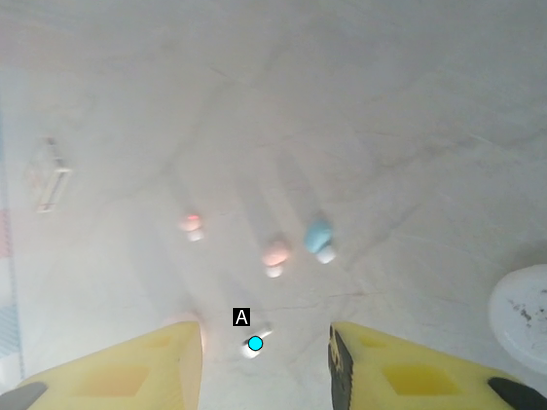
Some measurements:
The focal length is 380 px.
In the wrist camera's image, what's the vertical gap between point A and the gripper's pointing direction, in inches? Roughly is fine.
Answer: Should be 6 inches down.
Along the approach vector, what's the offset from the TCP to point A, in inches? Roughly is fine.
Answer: That'd be 6 inches.
